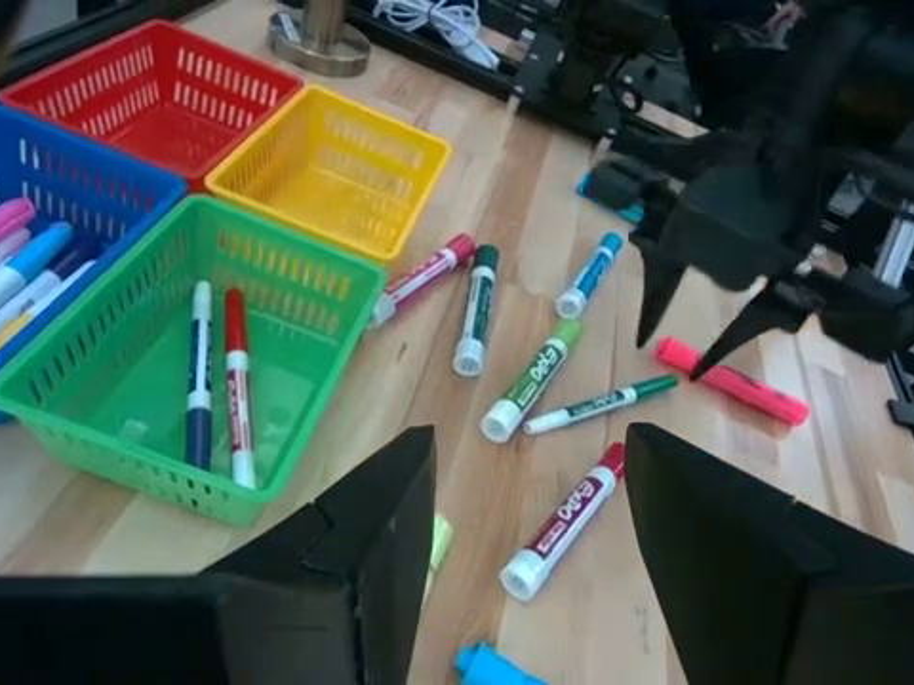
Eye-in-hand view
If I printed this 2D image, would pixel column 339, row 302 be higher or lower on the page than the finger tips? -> higher
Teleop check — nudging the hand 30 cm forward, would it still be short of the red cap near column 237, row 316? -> no
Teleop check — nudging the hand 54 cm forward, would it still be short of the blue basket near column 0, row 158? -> no
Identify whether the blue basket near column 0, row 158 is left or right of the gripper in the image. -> left
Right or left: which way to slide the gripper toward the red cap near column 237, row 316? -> left
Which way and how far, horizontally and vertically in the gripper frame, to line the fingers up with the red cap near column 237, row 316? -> left: 14.5 cm / down: 4.4 cm
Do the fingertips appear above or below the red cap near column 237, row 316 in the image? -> below
